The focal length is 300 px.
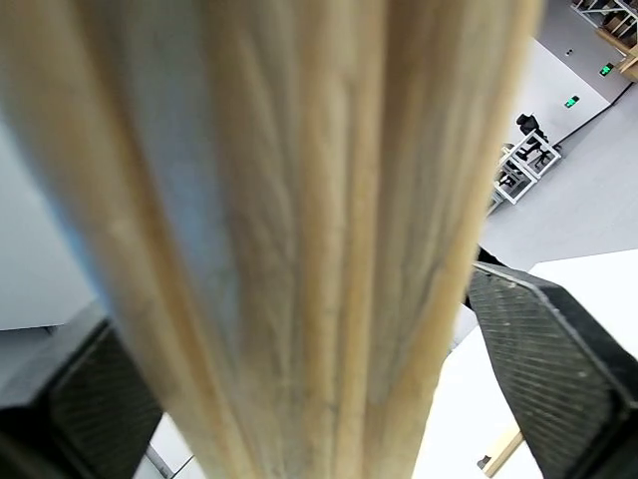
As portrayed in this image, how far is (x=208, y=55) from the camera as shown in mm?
45

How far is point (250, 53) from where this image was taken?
4.5 cm

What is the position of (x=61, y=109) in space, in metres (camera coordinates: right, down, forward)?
(-0.042, -0.023, 0.047)

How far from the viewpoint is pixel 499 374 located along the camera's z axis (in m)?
0.08

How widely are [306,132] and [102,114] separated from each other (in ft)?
0.11

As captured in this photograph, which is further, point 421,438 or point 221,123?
point 421,438

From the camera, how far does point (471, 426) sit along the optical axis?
50.0 centimetres

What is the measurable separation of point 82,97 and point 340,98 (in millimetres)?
41

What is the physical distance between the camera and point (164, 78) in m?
0.05

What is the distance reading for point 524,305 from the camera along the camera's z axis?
2.63 inches

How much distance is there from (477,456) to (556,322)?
1.646 feet

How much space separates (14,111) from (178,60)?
1.17 inches

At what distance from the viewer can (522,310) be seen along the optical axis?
68 millimetres

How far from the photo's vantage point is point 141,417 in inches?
2.71

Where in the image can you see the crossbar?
(298, 239)

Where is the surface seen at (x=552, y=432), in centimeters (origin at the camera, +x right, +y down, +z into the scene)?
(4.5, 3.5, 6.0)
